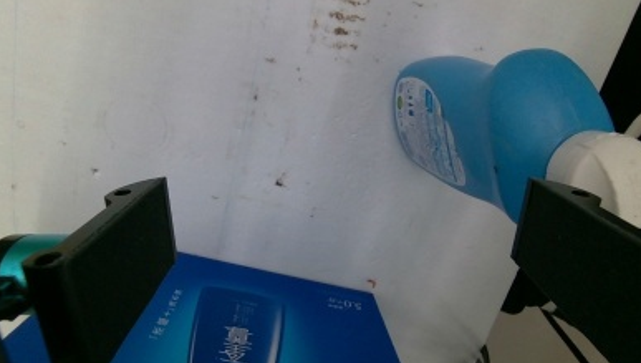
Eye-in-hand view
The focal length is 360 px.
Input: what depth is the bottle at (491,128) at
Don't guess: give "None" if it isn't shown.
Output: approx. 16 centimetres
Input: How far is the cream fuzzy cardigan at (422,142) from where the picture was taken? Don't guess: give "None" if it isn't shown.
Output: None
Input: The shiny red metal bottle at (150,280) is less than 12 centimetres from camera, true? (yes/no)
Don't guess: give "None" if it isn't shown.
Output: None
